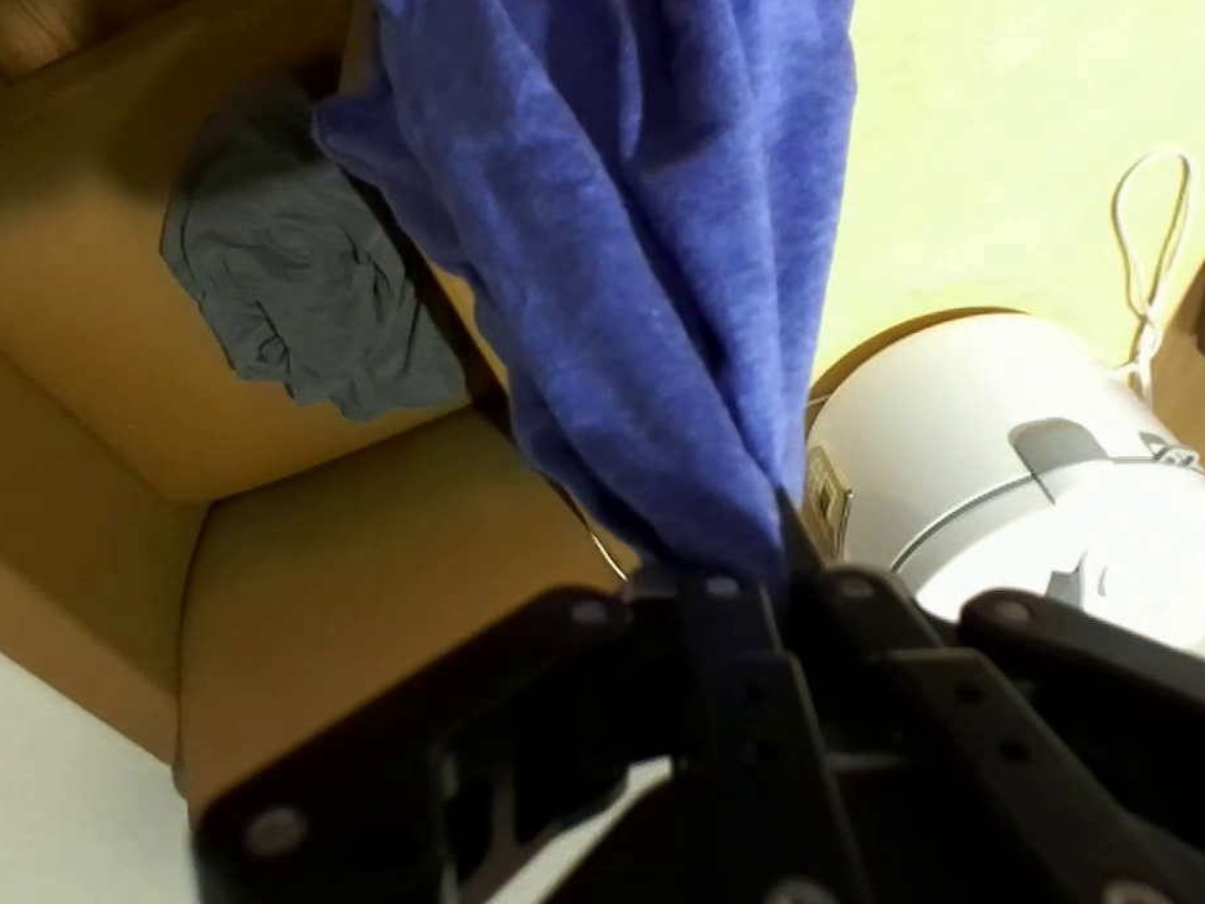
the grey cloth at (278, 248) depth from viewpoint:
36.8 inches
